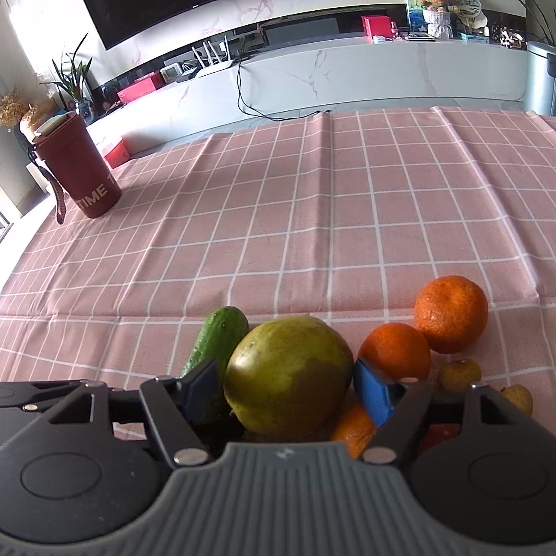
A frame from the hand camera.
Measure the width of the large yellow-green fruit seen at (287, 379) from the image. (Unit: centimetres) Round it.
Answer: 5 cm
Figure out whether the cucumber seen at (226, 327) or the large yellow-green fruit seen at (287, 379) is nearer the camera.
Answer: the large yellow-green fruit
